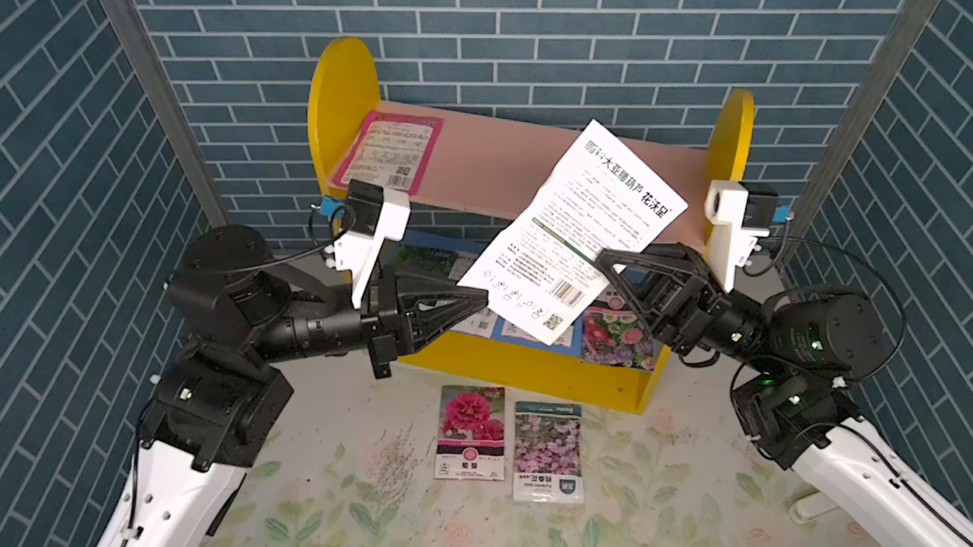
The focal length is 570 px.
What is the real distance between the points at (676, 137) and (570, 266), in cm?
67.9
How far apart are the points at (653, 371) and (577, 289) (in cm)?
43.0
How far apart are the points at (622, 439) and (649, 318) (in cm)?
50.8
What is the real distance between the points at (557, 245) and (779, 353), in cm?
20.7
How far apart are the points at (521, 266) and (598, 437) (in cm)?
57.1
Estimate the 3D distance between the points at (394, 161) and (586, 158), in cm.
39.1
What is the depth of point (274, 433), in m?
0.963
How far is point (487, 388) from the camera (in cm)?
101.6
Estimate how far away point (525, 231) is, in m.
0.466
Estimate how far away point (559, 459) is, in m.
0.927
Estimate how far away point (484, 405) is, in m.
0.993
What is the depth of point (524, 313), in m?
0.505
